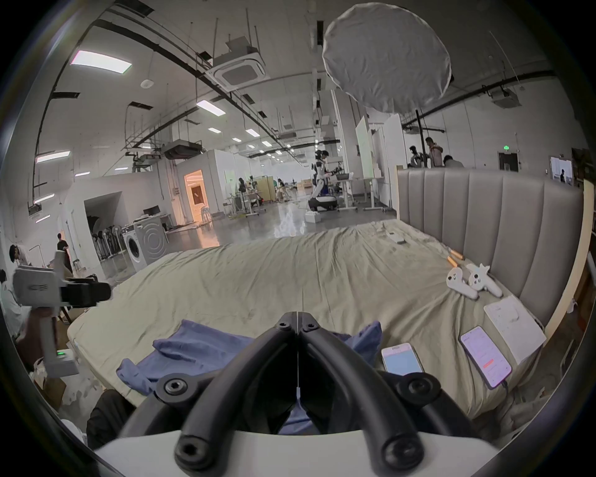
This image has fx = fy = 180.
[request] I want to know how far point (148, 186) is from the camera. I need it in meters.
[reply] 5.635 meters
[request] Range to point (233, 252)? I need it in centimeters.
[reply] 107.2 centimeters
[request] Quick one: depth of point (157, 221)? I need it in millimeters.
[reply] 2310 millimeters
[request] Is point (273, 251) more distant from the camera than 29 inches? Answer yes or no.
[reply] yes
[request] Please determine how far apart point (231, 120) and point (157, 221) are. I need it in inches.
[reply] 248.6 inches
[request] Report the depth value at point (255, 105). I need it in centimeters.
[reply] 631.9 centimeters
